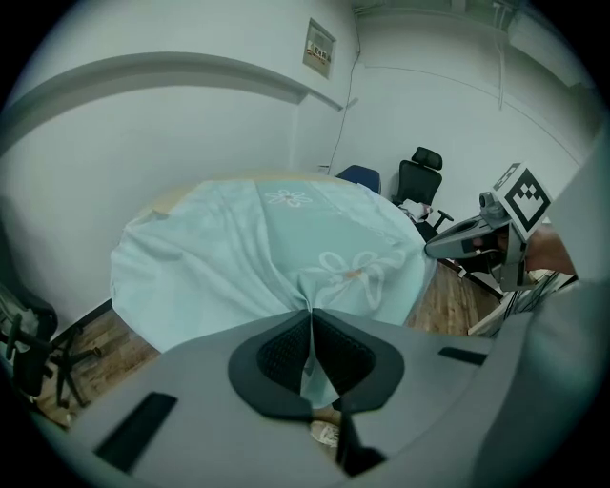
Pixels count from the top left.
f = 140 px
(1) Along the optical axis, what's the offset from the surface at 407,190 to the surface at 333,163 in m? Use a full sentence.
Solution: Along the depth axis, the surface at 333,163 lies beyond the surface at 407,190 by 0.48 metres.
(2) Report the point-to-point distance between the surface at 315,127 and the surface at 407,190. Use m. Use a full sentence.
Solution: The straight-line distance between the surface at 315,127 and the surface at 407,190 is 1.18 metres.
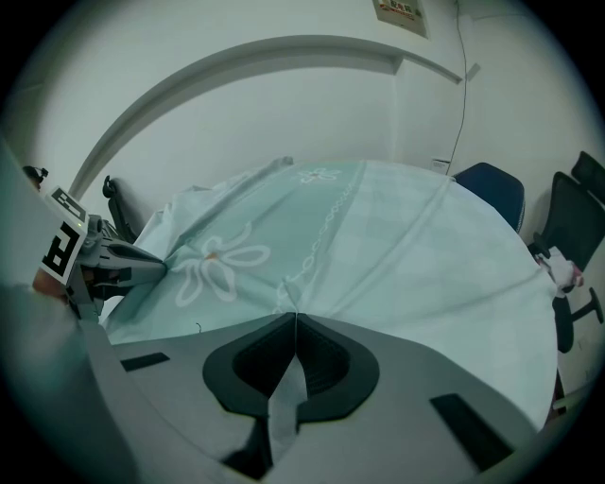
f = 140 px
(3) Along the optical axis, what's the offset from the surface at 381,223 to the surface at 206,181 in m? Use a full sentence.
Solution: Along the depth axis, the surface at 206,181 lies beyond the surface at 381,223 by 0.69 metres.
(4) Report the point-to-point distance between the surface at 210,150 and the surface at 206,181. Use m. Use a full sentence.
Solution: The straight-line distance between the surface at 210,150 and the surface at 206,181 is 0.22 metres.
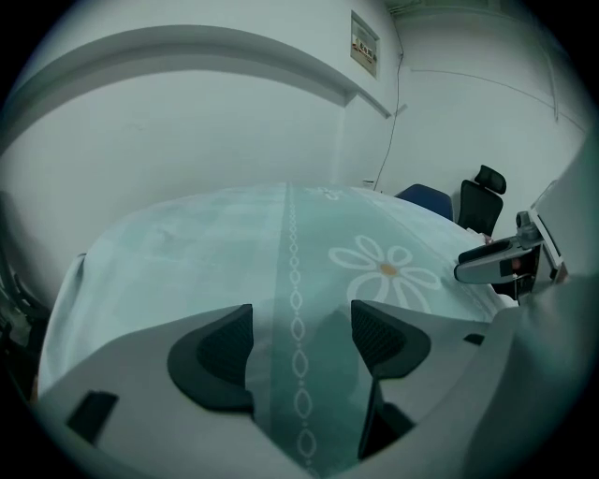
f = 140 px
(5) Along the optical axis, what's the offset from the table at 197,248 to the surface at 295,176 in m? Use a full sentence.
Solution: Along the depth axis, the surface at 295,176 lies beyond the table at 197,248 by 0.78 metres.
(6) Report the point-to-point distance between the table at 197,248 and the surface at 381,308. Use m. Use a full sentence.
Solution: The straight-line distance between the table at 197,248 and the surface at 381,308 is 0.20 metres.
